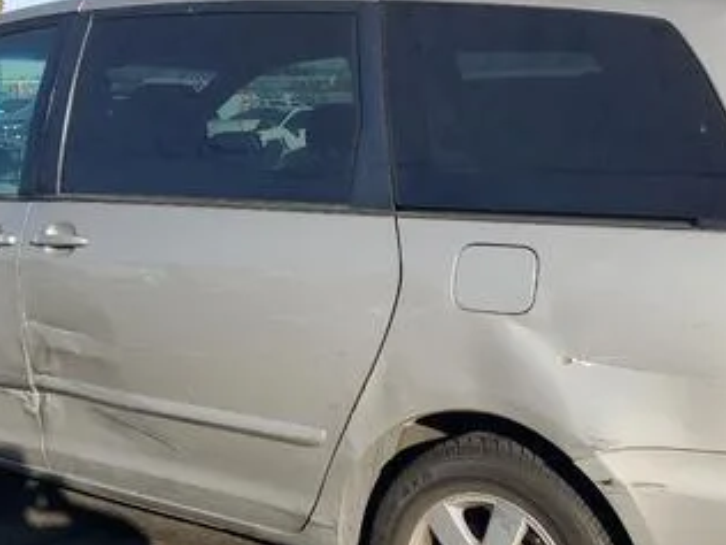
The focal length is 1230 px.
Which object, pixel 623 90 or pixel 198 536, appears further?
pixel 198 536

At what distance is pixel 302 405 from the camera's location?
10.8 feet

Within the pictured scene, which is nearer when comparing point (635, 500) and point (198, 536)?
point (635, 500)

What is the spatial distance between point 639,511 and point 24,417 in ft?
6.92

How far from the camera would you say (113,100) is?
152 inches

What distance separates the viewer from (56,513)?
4543 mm

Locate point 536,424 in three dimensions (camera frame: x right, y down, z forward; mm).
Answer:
(410, 358, 2883)

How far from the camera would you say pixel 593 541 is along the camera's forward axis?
9.47ft

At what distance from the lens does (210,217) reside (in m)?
3.49

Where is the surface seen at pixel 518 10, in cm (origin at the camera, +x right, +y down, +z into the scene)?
(39, -66, 315)

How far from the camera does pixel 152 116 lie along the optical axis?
3752 millimetres

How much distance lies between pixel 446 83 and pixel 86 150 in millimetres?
1246

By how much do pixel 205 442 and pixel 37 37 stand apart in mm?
1490

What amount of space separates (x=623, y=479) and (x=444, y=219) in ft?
2.54

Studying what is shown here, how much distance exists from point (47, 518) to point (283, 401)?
159 centimetres

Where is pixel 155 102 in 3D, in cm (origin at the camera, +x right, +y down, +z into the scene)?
(-62, -51, 377)

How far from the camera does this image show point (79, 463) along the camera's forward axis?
153 inches

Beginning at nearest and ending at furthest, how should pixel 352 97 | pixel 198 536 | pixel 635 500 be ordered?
pixel 635 500
pixel 352 97
pixel 198 536

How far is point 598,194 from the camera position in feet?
9.50

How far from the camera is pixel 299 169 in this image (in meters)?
3.40

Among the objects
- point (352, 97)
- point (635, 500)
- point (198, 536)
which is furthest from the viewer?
point (198, 536)

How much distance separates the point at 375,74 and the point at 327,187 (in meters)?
0.32

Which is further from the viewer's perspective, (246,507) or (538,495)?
(246,507)
